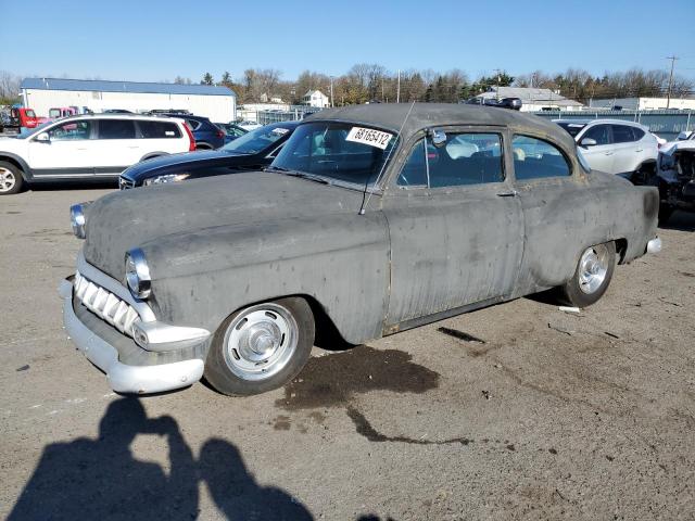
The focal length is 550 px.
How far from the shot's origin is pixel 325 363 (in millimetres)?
4062

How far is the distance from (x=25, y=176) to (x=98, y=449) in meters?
10.9

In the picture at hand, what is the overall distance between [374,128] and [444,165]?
598 mm

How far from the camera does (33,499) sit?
257cm

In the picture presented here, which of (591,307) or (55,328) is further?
(591,307)

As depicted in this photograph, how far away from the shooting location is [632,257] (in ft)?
18.1

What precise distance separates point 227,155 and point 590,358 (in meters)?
5.71

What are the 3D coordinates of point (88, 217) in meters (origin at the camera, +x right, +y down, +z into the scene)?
(-1.82, -0.30, 3.85)

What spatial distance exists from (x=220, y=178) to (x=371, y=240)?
157 cm

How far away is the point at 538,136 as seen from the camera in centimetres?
470

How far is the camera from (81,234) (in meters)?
4.01

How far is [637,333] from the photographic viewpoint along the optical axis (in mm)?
4781

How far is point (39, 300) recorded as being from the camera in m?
5.16

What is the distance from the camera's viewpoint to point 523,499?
2.69 m

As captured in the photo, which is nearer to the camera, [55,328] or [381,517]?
[381,517]

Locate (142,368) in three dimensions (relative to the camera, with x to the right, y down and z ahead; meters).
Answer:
(-1.09, 0.57, 2.91)

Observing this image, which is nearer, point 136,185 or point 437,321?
point 437,321

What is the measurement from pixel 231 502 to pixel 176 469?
404 millimetres

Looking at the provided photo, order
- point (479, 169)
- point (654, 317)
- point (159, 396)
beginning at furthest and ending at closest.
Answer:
point (654, 317)
point (479, 169)
point (159, 396)

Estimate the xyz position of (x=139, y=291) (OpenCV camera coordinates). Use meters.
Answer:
(-1.09, 0.16, 2.87)

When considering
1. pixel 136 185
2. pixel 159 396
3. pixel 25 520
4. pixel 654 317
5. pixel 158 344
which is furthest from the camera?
pixel 136 185

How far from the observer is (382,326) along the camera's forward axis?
3.74 metres

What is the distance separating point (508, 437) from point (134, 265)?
2.32 metres
